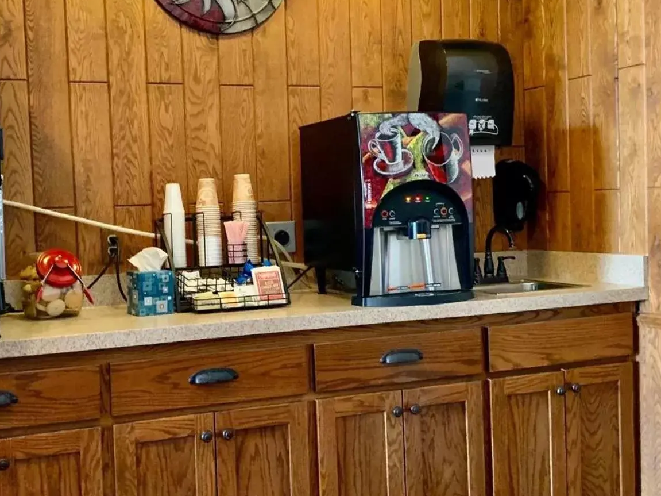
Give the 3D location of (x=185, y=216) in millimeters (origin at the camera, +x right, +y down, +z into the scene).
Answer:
(-472, -103, 2568)

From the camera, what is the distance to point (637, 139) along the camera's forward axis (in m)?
2.68

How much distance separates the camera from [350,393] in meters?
2.28

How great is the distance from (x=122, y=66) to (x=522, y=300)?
146 centimetres

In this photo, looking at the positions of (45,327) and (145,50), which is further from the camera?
(145,50)

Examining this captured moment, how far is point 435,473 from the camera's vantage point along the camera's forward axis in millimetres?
2405

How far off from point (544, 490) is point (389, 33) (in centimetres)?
164

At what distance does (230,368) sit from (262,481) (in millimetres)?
332

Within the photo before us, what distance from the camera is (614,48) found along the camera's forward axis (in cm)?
275

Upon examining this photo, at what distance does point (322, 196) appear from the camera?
256cm

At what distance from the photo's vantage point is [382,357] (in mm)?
2312

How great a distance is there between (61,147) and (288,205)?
786 mm

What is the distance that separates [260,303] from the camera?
235 cm

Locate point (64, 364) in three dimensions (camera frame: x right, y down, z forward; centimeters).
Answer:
(-66, 29, 195)

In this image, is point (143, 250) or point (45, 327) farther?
point (143, 250)

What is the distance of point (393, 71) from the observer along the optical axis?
2.95 metres

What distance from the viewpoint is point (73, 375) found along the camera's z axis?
196cm

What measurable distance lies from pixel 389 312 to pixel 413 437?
0.38 m

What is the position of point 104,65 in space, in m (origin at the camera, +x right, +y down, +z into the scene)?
(-0.72, -0.58, 2.51)

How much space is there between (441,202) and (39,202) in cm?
124

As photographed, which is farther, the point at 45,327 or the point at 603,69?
the point at 603,69
